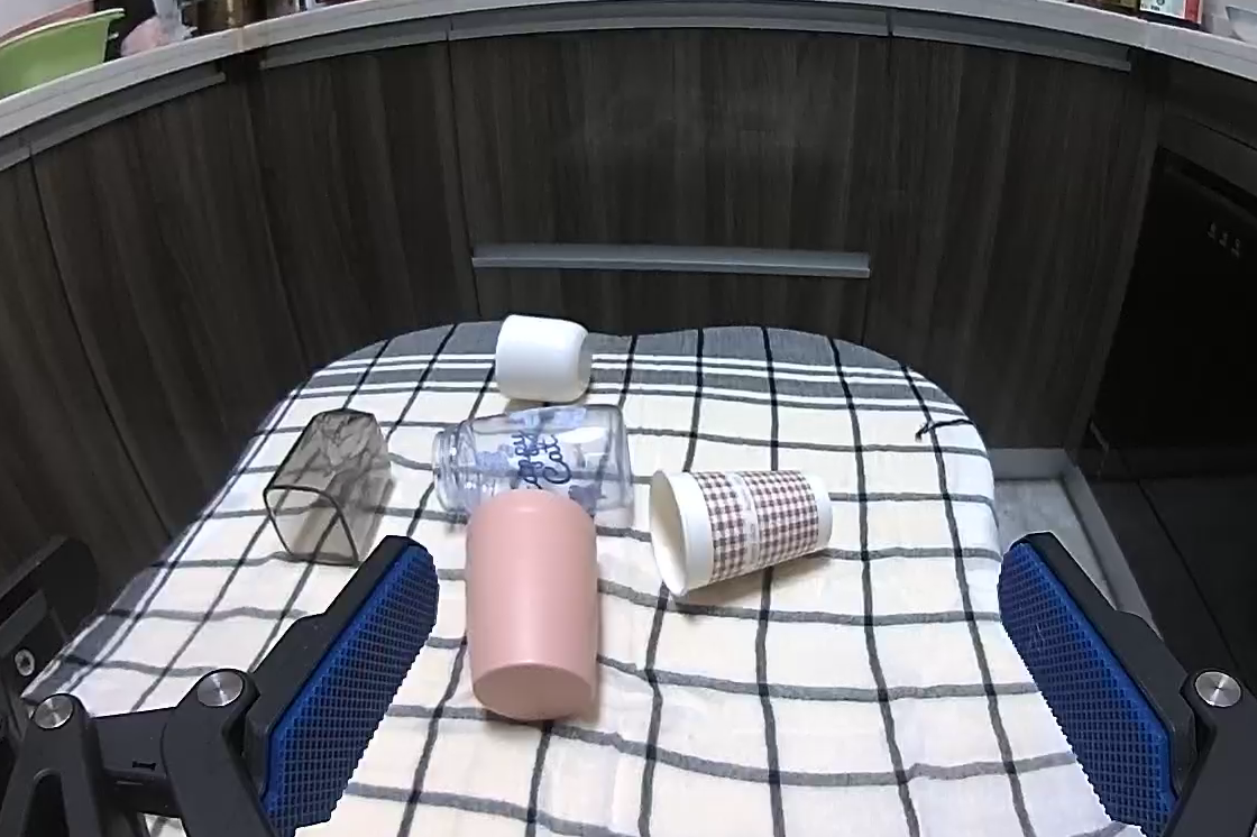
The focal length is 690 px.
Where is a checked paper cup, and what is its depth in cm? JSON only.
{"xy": [716, 523], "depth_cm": 36.3}
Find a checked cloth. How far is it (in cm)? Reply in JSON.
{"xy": [816, 807], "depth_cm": 26.6}
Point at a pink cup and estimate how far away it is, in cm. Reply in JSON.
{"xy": [529, 543], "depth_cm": 33.3}
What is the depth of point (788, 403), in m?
0.562
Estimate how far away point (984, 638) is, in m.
0.350
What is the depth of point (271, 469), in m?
0.462
